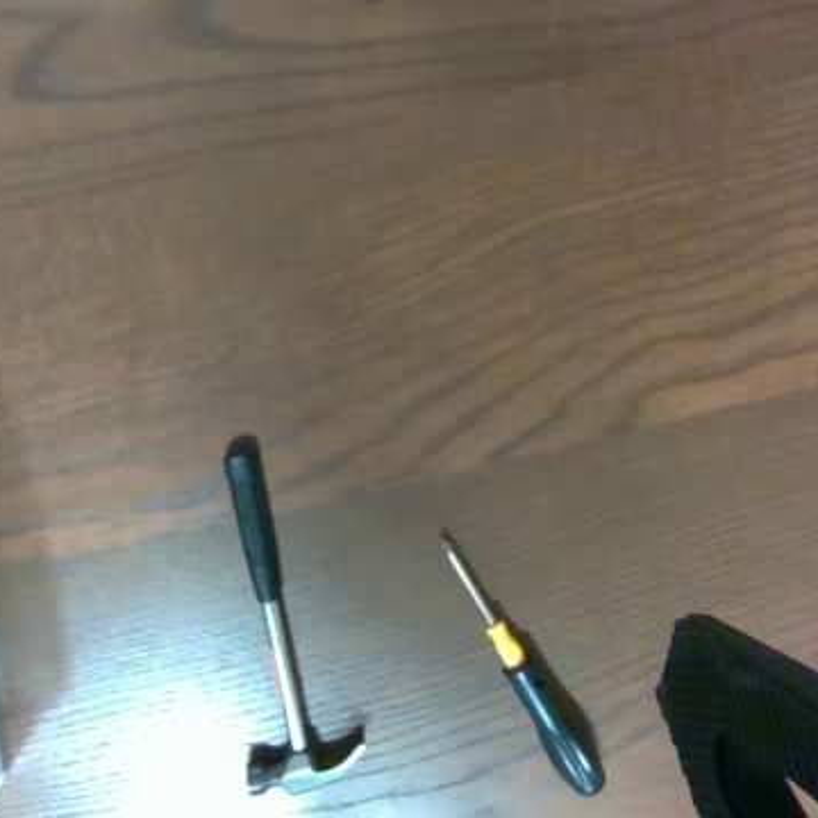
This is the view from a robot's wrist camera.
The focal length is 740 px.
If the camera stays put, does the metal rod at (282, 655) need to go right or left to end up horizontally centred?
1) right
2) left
1
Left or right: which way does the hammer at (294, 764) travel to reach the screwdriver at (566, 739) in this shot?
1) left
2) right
2
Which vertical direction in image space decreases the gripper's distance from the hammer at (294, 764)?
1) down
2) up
1
